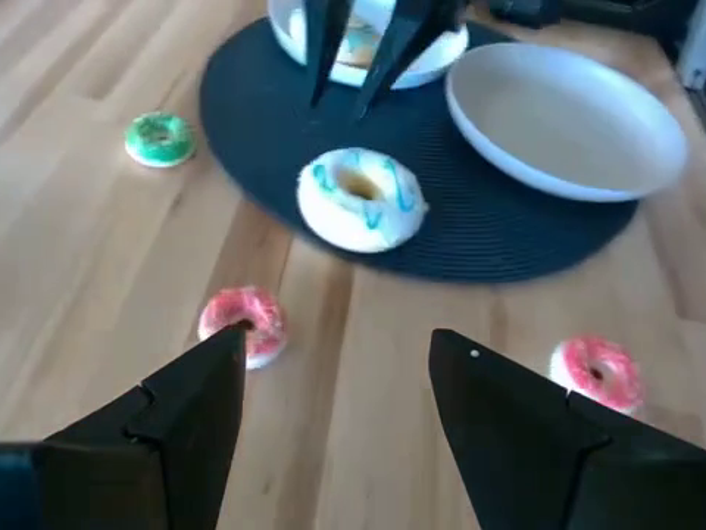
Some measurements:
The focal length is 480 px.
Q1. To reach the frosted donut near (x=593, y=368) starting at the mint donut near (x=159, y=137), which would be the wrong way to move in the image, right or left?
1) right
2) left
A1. 2

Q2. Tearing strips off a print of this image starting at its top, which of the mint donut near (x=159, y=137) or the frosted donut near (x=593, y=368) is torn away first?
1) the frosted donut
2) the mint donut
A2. 2

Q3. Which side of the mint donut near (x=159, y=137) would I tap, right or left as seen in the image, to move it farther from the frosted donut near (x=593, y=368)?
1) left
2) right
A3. 2

